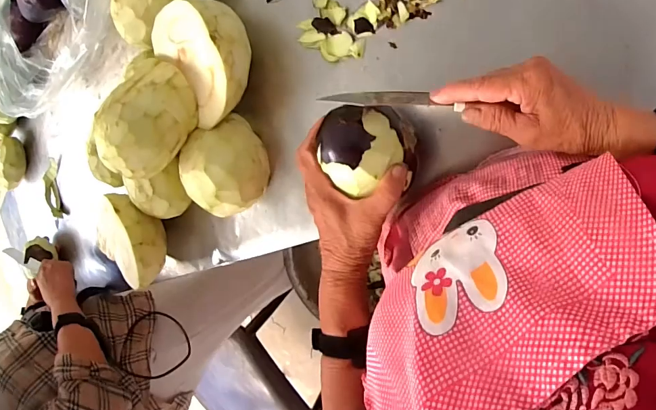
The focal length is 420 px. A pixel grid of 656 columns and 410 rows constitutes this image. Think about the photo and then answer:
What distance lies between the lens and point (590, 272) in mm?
182

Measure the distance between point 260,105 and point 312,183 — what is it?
17.9 centimetres

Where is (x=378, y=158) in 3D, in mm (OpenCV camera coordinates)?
(41, -38, 340)

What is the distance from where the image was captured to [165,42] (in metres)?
0.441

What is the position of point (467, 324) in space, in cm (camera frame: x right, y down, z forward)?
(7.4, 6.7, 21.6)

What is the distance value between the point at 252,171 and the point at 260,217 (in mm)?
89

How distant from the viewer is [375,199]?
13.77 inches

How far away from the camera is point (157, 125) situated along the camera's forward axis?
417 mm

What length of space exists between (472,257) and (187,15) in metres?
0.372

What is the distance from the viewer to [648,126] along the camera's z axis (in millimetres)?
239

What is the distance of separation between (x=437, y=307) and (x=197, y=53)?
353 mm

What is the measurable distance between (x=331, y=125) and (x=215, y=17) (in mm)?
189

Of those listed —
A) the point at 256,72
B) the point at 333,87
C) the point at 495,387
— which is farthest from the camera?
the point at 256,72

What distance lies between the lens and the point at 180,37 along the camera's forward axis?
1.393ft

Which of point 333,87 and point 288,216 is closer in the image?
point 333,87

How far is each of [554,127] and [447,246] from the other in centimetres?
12.3

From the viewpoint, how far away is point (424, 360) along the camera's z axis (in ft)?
0.695

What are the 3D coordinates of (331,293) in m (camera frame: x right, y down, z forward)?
(0.001, 0.079, 0.372)

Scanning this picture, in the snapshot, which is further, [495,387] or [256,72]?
[256,72]

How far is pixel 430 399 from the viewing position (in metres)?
0.194

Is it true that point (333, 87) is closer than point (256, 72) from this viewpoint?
Yes

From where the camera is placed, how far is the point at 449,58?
0.397m

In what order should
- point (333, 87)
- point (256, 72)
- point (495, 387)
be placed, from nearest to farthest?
point (495, 387) → point (333, 87) → point (256, 72)
